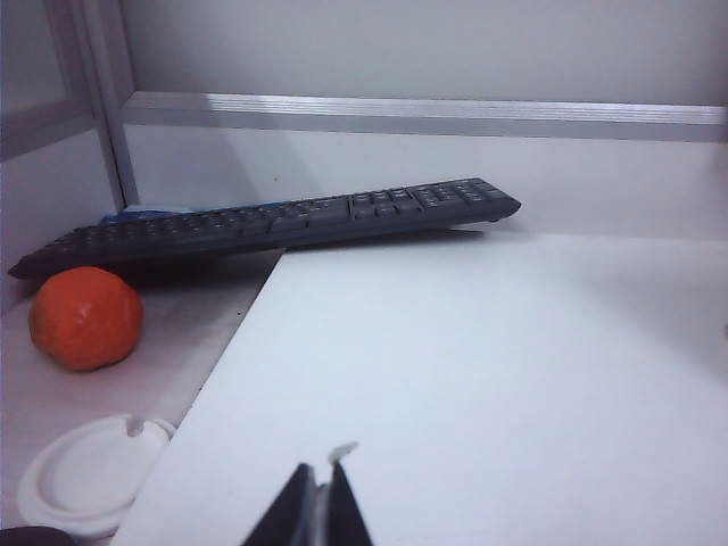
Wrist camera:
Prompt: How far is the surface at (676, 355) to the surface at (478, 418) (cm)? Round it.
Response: 15cm or so.

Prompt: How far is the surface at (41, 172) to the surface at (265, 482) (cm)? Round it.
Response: 41cm or so.

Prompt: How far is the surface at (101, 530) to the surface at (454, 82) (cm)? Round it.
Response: 50cm or so.

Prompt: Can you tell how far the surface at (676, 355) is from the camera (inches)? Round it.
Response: Close to 13in.

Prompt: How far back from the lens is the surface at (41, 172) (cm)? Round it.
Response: About 48cm.

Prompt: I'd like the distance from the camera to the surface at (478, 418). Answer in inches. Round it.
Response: Looks like 11in.

